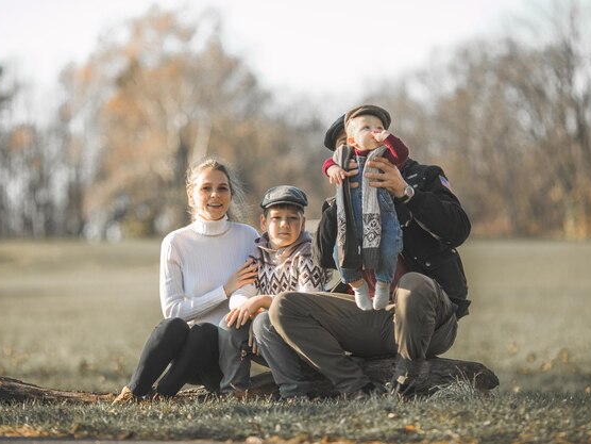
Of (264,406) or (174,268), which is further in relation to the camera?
(174,268)

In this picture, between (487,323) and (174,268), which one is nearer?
(174,268)

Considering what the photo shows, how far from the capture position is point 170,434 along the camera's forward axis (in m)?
9.63

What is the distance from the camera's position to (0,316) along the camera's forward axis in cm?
4501

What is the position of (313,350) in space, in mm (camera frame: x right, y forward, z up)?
(102, 11500, -745)

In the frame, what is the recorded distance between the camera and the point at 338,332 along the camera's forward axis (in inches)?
461

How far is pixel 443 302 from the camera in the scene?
37.0ft

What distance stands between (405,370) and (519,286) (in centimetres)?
4586

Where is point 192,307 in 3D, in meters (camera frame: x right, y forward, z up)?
(-0.66, 12.72, -0.54)

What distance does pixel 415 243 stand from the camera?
1143cm

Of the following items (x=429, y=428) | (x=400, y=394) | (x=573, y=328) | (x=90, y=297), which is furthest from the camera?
(x=90, y=297)

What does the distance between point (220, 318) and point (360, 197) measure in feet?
7.78

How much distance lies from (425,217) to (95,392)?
3.32 m

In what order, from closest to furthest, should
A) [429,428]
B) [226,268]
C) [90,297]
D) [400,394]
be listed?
[429,428]
[400,394]
[226,268]
[90,297]

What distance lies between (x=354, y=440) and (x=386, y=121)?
8.50 feet

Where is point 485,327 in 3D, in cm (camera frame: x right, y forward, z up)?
(355, 3717, -197)

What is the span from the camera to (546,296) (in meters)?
50.6

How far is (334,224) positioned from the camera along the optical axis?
1099 centimetres

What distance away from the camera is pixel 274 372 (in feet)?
38.9

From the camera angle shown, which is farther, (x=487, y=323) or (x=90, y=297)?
(x=90, y=297)

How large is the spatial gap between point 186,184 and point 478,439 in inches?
207

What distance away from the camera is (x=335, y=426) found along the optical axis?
9.57 meters

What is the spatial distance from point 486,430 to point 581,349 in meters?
20.8
